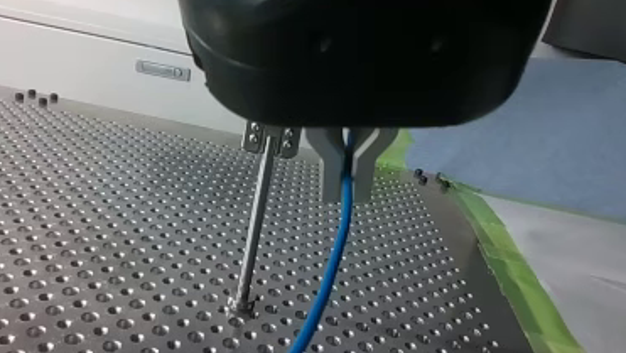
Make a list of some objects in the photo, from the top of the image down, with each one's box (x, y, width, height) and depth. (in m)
green tape: [378, 128, 35, 41], 0.736 m
silver metal post: [231, 137, 46, 174], 0.322 m

